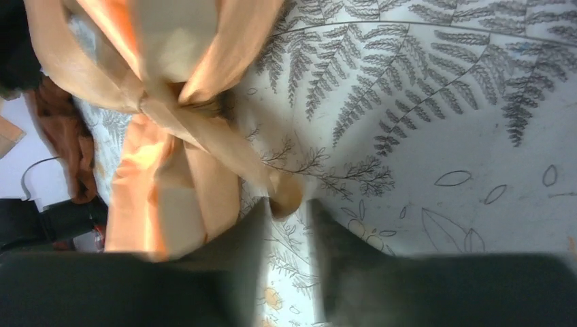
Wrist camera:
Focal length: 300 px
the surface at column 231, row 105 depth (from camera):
7.0 in
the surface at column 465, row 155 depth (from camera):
3.9 in
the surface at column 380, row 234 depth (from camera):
5.1 in
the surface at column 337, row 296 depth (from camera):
2.5 in
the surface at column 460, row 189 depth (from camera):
4.0 in
